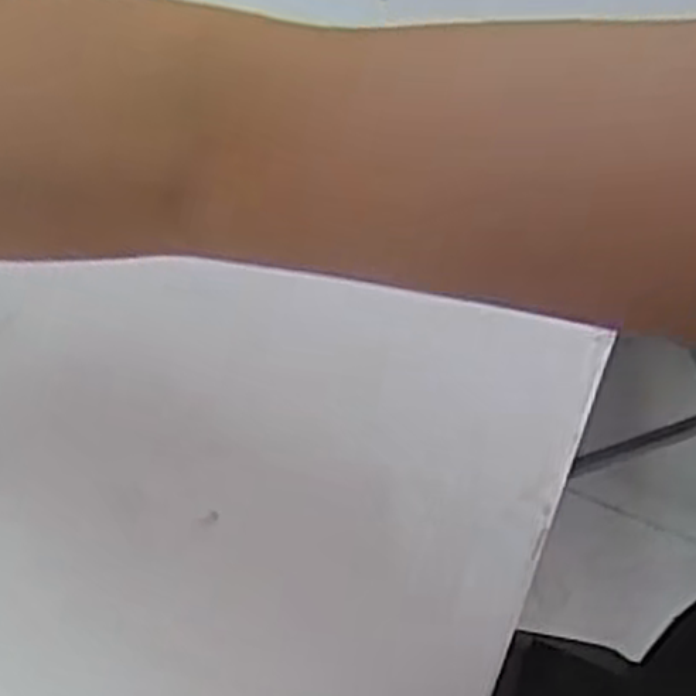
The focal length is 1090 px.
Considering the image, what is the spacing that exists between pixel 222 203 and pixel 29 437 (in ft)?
0.426

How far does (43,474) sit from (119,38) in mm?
156

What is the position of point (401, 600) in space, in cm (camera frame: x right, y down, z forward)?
(1.8, 8.9, 38.3)

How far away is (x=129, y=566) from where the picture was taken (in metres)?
0.370

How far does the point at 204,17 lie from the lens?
0.321m

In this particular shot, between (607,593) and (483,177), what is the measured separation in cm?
91.9

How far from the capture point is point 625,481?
1238 mm

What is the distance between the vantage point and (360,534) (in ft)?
1.299

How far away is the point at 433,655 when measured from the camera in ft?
1.214

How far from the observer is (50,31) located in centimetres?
31.0

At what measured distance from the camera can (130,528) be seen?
37.8 cm

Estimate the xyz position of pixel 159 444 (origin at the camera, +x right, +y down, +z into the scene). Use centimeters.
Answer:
(-7.0, 3.6, 39.6)

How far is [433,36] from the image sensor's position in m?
0.313

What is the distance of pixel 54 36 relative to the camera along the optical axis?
31.0 centimetres

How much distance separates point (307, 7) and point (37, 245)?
0.388 m

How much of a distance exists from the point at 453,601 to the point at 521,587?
0.025 metres

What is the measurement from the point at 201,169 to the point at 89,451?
12.8 cm

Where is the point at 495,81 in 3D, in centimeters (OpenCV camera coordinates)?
(3.8, -7.0, 30.6)
